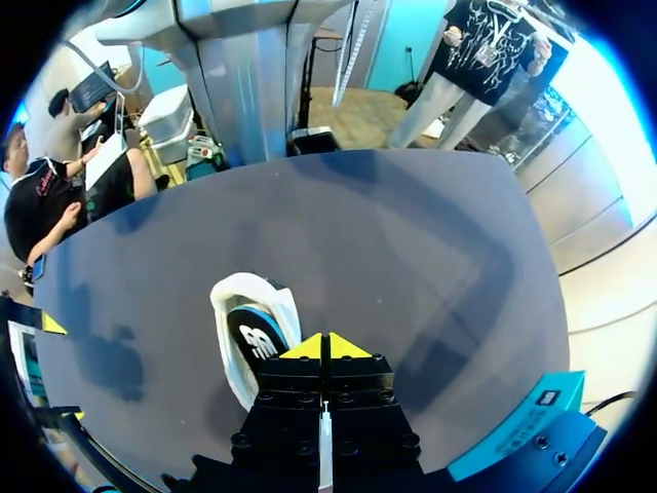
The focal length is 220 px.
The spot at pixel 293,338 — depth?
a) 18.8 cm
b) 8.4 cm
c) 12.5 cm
a
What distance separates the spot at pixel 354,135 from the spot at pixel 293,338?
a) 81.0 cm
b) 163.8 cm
b
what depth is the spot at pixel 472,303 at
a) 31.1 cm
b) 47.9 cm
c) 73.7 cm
a
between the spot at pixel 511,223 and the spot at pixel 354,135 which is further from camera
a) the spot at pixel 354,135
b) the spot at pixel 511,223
a
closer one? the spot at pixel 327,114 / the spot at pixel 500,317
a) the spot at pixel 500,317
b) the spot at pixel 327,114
a
